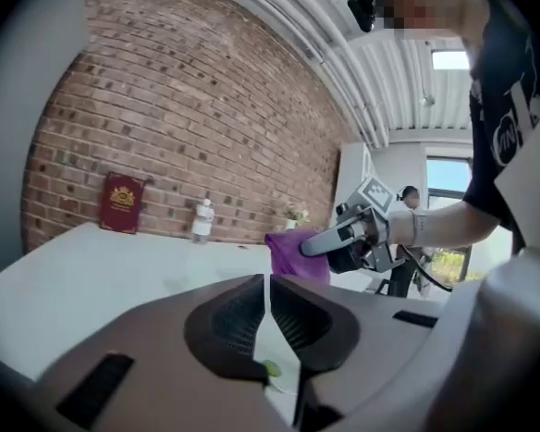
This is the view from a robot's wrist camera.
(1) The surface at (246, 249) to the cloth near (289, 252), how far, in centimetres?
Solution: Approximately 55.4 cm
(2) What distance is the cloth near (289, 252) from the camera at, in centimetres?
Solution: Approximately 21.4 cm
(3) Say which is nearer to the lens: the surface at (315, 198) or the surface at (234, 107).
Solution: The surface at (234, 107)
